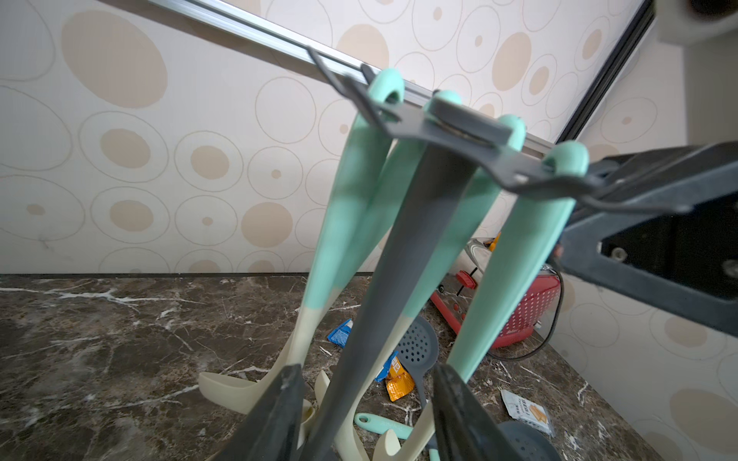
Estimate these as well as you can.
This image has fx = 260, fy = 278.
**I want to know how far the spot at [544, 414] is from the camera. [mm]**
Depth: 493 mm.

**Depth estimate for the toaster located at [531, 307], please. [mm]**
That's 579 mm.

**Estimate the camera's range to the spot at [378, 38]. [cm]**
44.7 cm or so.

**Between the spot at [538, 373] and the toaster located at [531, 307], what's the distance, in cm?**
It comes to 15.6 cm.

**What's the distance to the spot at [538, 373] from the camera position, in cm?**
Its depth is about 60.1 cm.

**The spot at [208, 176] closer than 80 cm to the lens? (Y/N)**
Y

